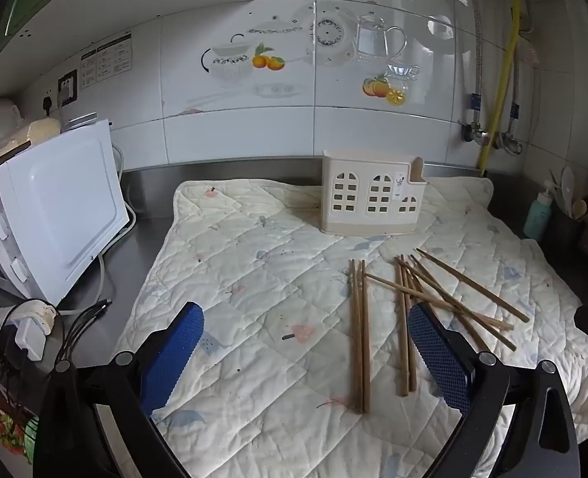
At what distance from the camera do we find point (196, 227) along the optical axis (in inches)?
18.86

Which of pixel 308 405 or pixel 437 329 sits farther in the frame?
pixel 308 405

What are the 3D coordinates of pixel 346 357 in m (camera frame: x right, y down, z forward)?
(0.054, 0.126, 0.244)

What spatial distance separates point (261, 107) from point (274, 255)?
0.975 ft

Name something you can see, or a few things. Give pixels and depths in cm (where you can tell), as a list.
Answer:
- white microwave [52,214]
- quilted white mat [262,263]: 38.6 cm

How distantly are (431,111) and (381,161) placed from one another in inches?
9.66

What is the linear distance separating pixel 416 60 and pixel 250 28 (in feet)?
1.162

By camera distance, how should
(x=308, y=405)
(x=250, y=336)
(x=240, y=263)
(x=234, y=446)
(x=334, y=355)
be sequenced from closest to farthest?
(x=234, y=446) < (x=308, y=405) < (x=334, y=355) < (x=250, y=336) < (x=240, y=263)

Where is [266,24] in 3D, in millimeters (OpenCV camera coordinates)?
(-59, -417, 365)

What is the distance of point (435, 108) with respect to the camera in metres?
0.455

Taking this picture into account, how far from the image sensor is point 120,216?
46.0cm

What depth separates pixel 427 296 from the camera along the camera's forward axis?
0.306 meters

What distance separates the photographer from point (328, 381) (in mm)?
221

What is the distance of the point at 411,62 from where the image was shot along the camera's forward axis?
40.3cm

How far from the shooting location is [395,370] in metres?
0.225

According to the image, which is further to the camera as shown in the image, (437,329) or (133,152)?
(133,152)

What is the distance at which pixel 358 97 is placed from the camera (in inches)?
17.82

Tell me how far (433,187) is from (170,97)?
0.622 meters
